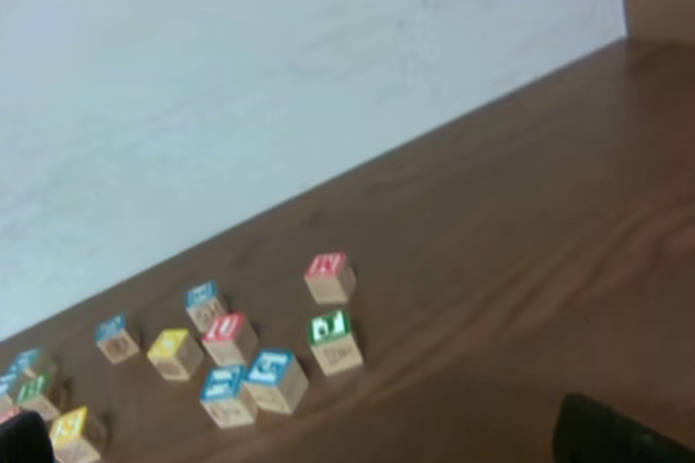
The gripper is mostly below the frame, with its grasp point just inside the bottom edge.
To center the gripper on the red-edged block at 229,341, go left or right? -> Left
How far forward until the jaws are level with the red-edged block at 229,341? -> 25.8 cm
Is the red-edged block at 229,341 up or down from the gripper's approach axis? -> Down
